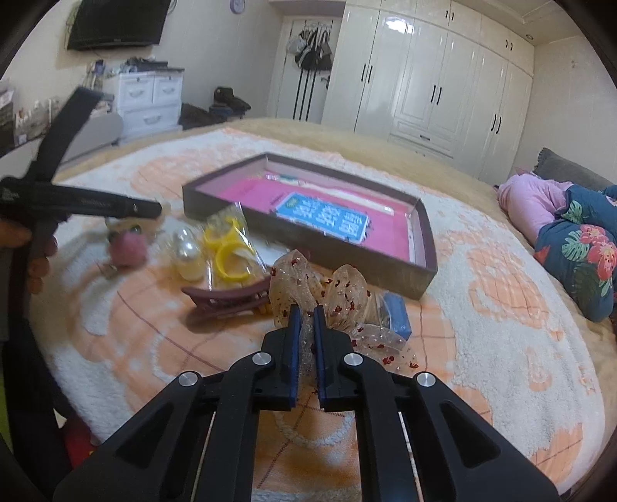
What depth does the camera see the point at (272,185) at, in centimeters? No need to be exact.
38 cm
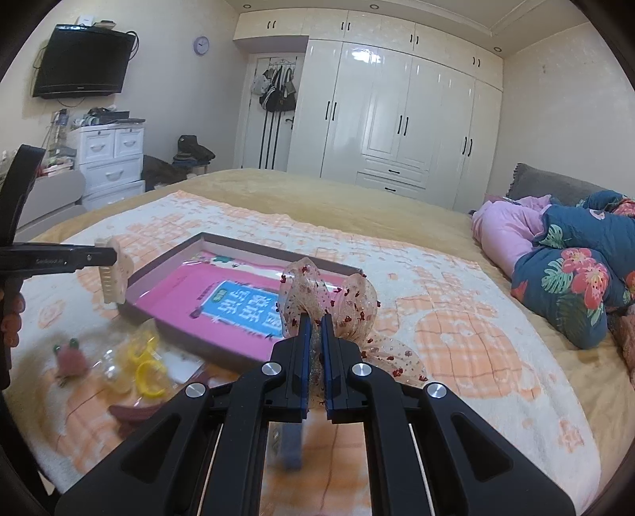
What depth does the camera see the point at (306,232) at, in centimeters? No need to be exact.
58 cm
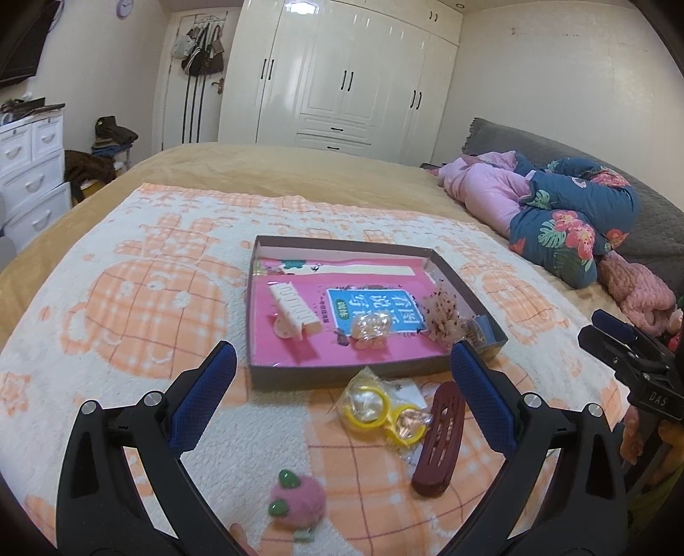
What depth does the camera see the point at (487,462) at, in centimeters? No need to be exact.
17 cm
